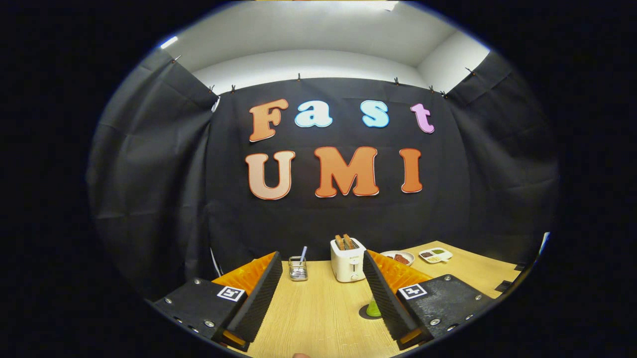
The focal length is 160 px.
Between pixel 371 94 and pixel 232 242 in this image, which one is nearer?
pixel 232 242

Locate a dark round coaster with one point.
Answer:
(363, 313)

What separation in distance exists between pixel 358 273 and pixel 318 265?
234 millimetres

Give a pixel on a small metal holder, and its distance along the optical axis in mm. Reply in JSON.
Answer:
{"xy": [297, 269], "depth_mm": 563}

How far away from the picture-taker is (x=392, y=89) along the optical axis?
1061mm

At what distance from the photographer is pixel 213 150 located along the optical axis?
2.967 feet

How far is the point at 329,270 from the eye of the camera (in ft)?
2.029

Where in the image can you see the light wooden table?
(318, 313)

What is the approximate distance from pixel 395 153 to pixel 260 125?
883mm

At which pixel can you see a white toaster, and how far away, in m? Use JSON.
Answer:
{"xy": [348, 262], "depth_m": 0.499}

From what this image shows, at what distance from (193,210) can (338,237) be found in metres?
0.818

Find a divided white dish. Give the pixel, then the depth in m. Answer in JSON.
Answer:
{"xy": [435, 255], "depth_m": 0.583}

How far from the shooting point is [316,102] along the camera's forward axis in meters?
0.985

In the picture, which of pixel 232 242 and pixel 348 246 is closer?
pixel 348 246

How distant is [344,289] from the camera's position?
463 millimetres

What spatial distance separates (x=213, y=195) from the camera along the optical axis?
85.4 cm

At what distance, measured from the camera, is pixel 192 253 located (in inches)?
24.10

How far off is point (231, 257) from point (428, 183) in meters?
1.363

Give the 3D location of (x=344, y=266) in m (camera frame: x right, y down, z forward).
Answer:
(0.077, 0.324, 0.503)

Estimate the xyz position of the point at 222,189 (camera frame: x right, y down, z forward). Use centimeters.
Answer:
(-61.6, 2.6, 86.8)

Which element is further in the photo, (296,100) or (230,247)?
(296,100)

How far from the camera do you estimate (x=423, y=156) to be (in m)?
0.940
